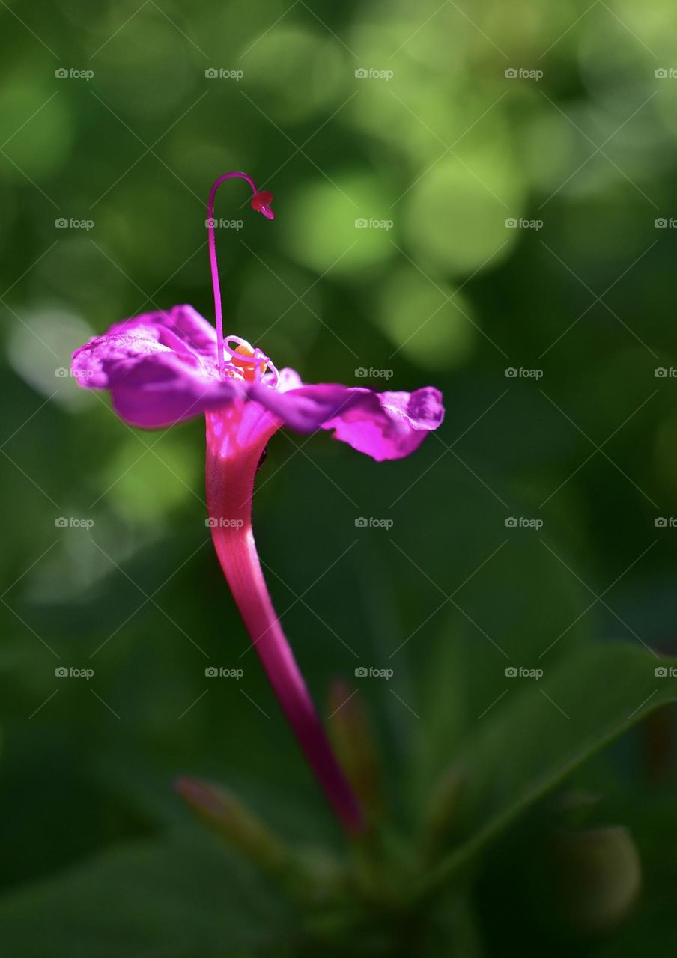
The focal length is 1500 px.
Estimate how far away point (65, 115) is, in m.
0.163
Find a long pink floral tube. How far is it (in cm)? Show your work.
Position in the image: (252, 591)
Opposite edges: (214, 415), (352, 832)
Size in the image = sqrt((352 - 214)**2 + (832 - 415)**2) = 439 px
Real size ~ 3.3 cm
Distance from the camera = focal length * real size / size in the image = 1500 * 3.3 / 439 = 11.3 cm
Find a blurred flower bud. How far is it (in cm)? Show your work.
Position in the image: (356, 746)
Opposite edges: (337, 680), (377, 818)
Size in the image = sqrt((377 - 337)**2 + (818 - 680)**2) = 144 px
Real size ~ 1.2 cm
Distance from the camera = focal length * real size / size in the image = 1500 * 1.2 / 144 = 12.5 cm
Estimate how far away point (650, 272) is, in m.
0.164
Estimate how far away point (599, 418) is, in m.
0.162
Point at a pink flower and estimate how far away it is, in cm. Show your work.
Position in the image: (236, 445)
Opposite edges: (212, 187), (361, 824)
Size in the image = sqrt((361 - 212)**2 + (824 - 187)**2) = 654 px
Real size ~ 4.8 cm
Distance from the camera = focal length * real size / size in the image = 1500 * 4.8 / 654 = 11.0 cm
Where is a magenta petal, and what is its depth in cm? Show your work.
Position in the image: (358, 415)
Opposite edges: (250, 397), (438, 424)
Size in the image = sqrt((438 - 250)**2 + (424 - 397)**2) = 190 px
Real size ~ 1.3 cm
Distance from the camera = focal length * real size / size in the image = 1500 * 1.3 / 190 = 10.3 cm
